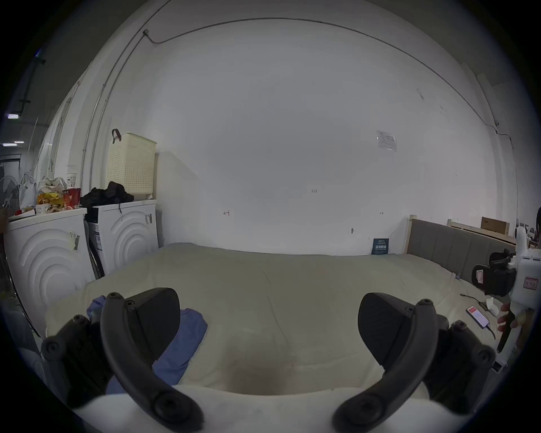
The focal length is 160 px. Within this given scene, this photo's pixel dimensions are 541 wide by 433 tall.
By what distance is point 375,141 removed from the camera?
1056 millimetres

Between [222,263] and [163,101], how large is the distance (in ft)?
5.400

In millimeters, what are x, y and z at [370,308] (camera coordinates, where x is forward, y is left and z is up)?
(66, -53, -49)

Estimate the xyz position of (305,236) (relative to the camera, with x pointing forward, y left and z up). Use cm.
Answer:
(116.9, -25.8, -14.3)

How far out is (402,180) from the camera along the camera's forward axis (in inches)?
42.34

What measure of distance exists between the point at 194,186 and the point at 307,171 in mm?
883

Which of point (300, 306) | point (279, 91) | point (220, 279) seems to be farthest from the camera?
point (279, 91)

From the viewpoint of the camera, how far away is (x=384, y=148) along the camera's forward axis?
41.61 inches

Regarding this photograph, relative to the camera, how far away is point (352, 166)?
1094mm

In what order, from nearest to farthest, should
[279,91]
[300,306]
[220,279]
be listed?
[300,306]
[220,279]
[279,91]

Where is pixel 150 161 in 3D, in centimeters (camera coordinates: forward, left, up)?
(102.3, 98.9, 45.7)

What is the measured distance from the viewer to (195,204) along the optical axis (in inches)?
46.66

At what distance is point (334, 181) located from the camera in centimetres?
111.5

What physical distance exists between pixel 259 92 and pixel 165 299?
1.461m

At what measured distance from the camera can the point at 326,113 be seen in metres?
1.053

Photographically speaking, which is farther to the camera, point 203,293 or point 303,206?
point 303,206

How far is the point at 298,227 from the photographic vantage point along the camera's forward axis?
1.165 m

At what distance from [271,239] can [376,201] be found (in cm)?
89.7

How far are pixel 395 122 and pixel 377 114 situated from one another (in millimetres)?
218

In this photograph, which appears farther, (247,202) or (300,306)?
(247,202)

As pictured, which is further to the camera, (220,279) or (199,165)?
(199,165)

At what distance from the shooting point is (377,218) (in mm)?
1127

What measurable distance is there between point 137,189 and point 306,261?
4.352ft
